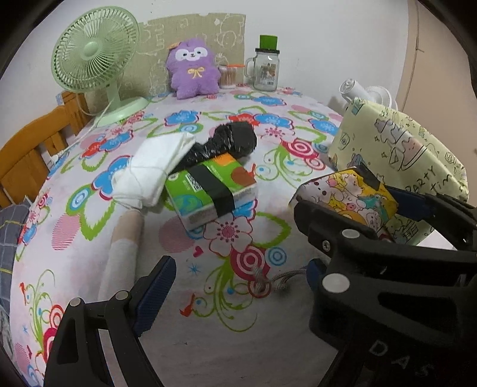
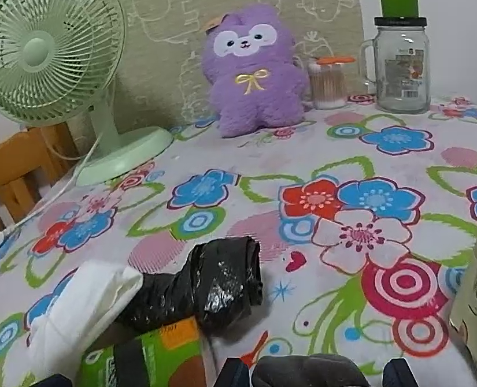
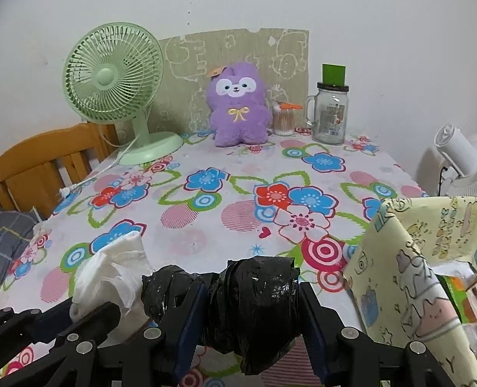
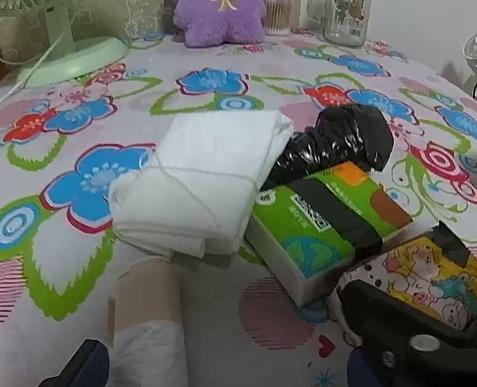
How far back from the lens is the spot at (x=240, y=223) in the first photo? The depth is 159 mm.
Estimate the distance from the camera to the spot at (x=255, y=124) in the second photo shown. Estimated at 490 mm.
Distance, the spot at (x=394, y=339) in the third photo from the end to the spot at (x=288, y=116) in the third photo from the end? roughly 369 mm
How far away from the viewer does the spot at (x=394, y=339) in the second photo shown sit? Looks like 154 mm.
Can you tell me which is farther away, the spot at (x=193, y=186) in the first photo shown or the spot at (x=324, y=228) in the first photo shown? The spot at (x=193, y=186) in the first photo shown sits farther back.
